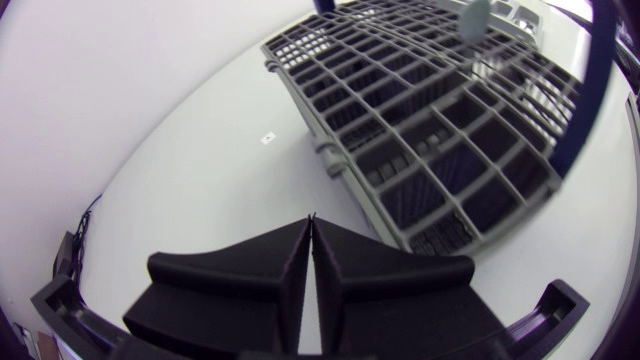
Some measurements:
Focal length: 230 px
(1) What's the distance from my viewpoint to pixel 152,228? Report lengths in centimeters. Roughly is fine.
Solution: 28
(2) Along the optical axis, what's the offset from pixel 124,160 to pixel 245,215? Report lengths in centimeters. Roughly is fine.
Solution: -25
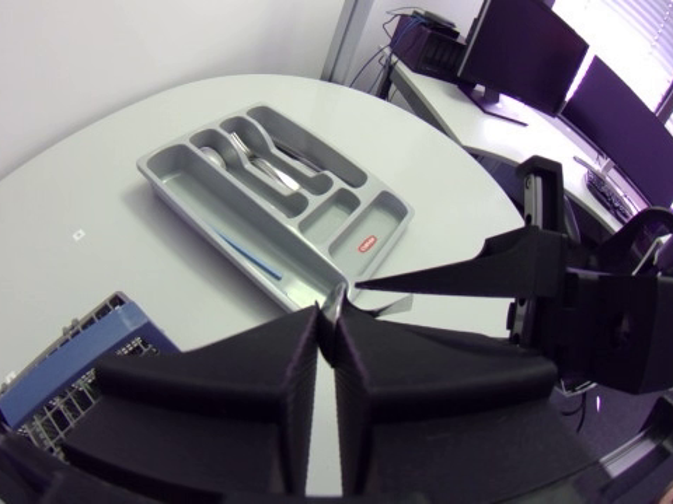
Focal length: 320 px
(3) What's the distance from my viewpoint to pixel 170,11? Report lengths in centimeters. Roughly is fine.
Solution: 46
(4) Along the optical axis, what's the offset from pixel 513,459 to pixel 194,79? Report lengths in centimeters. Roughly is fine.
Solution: 64
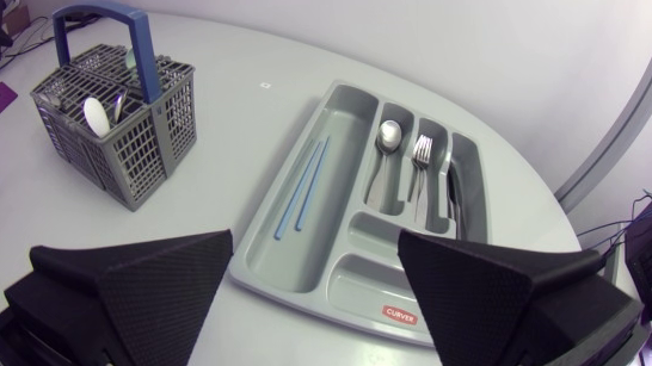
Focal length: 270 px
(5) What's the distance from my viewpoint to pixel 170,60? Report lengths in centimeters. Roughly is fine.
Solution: 27
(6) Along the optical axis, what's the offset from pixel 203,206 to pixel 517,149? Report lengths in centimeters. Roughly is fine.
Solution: 41
